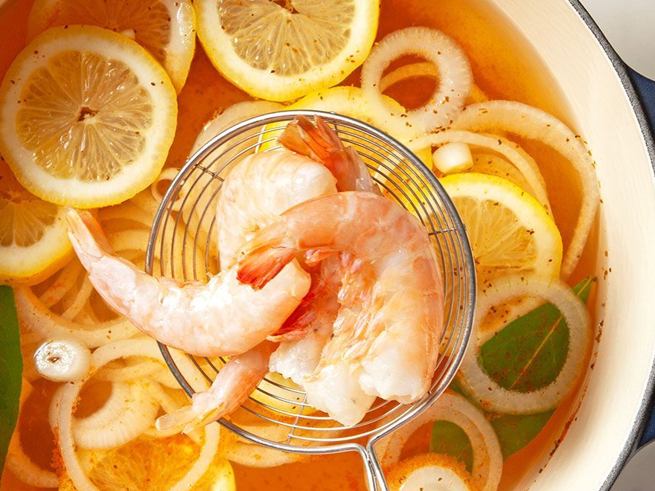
[INFO] farther from lens, the wire mesh spider strainer or the raw shrimp at 189,302: the wire mesh spider strainer
[INFO] the lemon slice at 286,5 depth: 40.1 centimetres
[INFO] estimated depth of the spot at pixel 112,167: 39.7 centimetres
[INFO] the raw shrimp at 189,302 → the wire mesh spider strainer at 281,396 length: 7.7 centimetres
[INFO] sensor-to-spot at pixel 513,213 distance: 38.8 centimetres
[INFO] depth reading for the spot at pixel 17,463: 40.6 centimetres
